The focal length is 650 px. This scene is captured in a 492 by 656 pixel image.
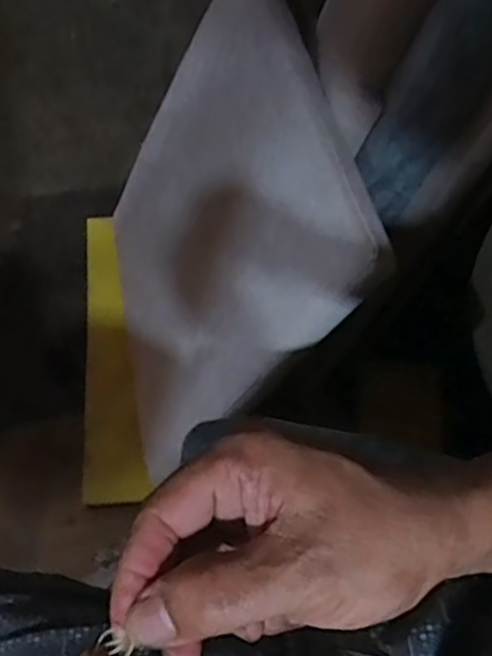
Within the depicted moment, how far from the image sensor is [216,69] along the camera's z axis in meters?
1.154

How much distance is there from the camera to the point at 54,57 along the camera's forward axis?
1907mm

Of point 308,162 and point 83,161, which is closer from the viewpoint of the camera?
point 308,162

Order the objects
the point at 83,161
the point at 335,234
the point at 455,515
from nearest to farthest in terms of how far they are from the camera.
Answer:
the point at 455,515 < the point at 335,234 < the point at 83,161

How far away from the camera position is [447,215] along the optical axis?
1.001 meters

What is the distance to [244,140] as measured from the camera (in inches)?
40.29

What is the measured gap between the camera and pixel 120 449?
1259 mm

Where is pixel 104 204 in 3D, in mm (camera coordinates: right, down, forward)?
(-342, -298, 1571)

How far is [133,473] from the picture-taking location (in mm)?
1237

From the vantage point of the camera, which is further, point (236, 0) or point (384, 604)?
point (236, 0)

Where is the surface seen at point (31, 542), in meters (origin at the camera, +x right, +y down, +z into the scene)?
(-0.399, 0.400, 1.212)

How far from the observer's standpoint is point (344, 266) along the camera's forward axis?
771mm

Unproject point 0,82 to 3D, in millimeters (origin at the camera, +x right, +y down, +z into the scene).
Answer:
(-704, -703, 1852)

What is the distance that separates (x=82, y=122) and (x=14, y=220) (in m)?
0.374

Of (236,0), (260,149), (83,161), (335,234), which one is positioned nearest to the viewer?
(335,234)

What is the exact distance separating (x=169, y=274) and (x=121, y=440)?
1.100 ft

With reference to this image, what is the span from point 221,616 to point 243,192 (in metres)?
0.847

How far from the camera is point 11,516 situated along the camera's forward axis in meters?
1.226

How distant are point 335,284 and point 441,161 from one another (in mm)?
256

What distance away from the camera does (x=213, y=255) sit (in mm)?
1075

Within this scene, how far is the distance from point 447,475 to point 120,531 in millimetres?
1036

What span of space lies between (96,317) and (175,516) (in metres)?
1.241
